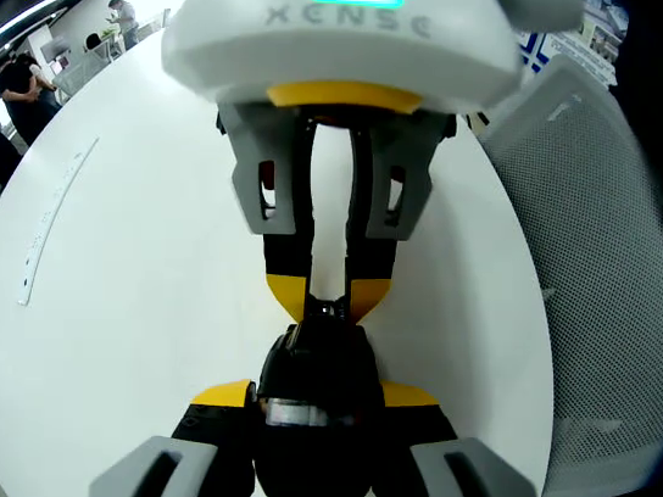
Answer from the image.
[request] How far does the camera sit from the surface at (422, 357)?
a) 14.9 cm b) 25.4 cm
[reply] a
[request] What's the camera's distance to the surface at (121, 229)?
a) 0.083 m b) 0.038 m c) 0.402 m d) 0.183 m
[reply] d
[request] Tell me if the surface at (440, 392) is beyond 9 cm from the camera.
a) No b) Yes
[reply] b
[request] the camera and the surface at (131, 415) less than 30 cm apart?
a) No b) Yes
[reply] b
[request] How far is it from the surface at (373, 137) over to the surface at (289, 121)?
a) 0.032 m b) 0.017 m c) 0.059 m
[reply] a
